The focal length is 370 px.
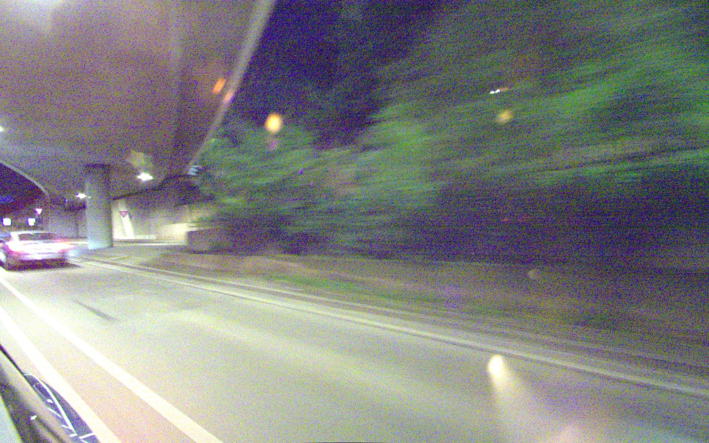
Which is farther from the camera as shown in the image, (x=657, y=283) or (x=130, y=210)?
(x=130, y=210)

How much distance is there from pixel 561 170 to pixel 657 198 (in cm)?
129

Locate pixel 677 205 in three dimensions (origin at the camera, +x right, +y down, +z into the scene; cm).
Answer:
(449, -19, 503)

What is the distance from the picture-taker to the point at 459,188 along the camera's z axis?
6.02 meters

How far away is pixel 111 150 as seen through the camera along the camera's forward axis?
18.7 metres

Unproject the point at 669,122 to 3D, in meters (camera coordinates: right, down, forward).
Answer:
(3.92, -1.17, 4.51)

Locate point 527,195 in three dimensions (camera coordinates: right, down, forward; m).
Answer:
(2.87, -0.39, 5.91)

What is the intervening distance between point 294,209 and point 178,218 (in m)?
28.8

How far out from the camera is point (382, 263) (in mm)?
7143

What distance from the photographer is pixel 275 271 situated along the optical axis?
30.9 feet

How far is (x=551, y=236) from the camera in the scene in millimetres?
5587

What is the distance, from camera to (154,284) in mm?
10235

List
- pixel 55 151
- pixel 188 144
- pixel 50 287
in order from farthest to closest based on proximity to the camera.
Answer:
pixel 188 144 > pixel 55 151 > pixel 50 287

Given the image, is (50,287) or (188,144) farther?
(188,144)

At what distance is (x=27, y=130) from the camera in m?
14.3

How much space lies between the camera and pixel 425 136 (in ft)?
18.7

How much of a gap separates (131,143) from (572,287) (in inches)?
730

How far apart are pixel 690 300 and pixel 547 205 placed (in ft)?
6.29

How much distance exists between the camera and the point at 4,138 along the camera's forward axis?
50.1 ft

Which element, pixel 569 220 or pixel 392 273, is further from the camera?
pixel 392 273

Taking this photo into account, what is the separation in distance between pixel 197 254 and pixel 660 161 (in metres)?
13.1

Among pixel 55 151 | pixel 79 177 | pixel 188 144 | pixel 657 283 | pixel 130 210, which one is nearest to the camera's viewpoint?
pixel 657 283

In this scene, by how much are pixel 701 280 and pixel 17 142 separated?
73.0 feet
